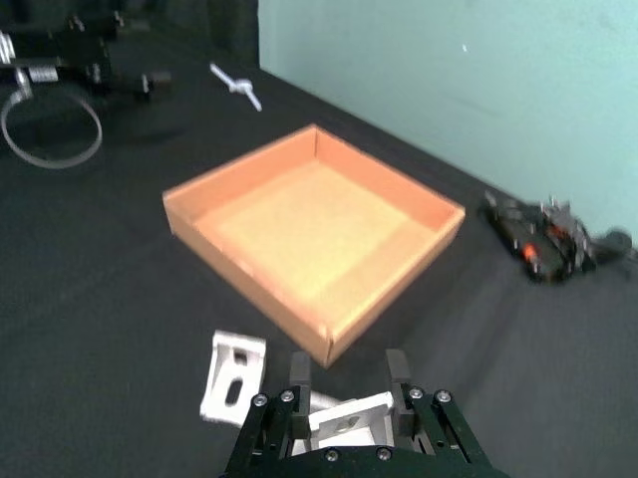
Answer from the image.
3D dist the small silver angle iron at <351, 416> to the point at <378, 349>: 172 mm
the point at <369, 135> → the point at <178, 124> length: 252 mm
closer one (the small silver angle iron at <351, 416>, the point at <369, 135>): the small silver angle iron at <351, 416>
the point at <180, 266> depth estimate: 347 mm
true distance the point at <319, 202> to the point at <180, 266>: 159 mm
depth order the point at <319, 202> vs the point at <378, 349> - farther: the point at <319, 202>
